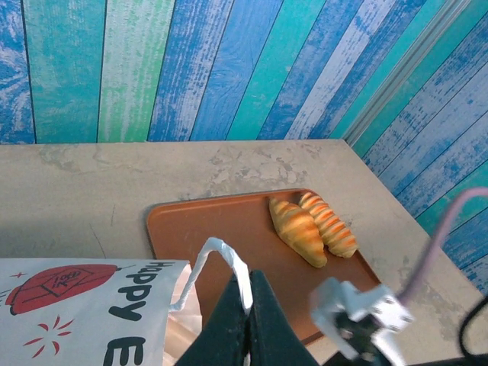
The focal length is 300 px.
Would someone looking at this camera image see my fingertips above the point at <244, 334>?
Yes.

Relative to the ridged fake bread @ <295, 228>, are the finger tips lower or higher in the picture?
Lower.

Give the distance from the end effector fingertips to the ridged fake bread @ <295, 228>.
17.1 inches.

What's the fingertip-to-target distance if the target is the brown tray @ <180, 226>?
15.5 inches.

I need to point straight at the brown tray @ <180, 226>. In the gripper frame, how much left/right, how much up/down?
4.2 inches left, 8.0 inches down.

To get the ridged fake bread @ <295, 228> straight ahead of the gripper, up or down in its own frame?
Down.

